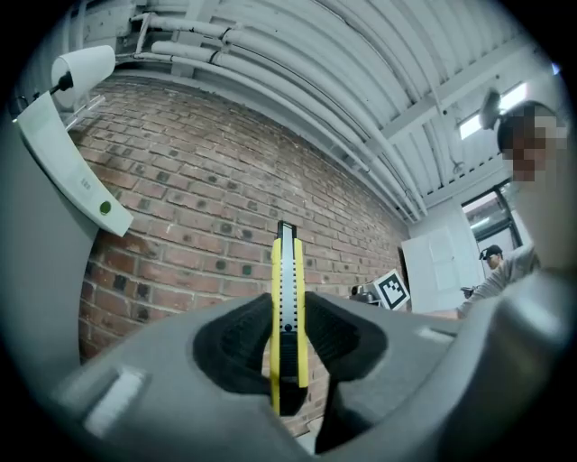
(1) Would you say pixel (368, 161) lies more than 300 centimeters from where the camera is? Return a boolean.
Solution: false
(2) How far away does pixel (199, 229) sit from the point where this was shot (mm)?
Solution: About 380 millimeters from the camera.
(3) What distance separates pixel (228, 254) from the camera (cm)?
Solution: It's roughly 40.6 centimeters from the lens.
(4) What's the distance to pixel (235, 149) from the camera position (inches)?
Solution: Pixel (235, 149) sits about 22.2 inches away.
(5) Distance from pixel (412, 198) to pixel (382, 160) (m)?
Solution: roughly 0.944 meters
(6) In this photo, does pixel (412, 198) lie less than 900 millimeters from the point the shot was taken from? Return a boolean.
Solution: false
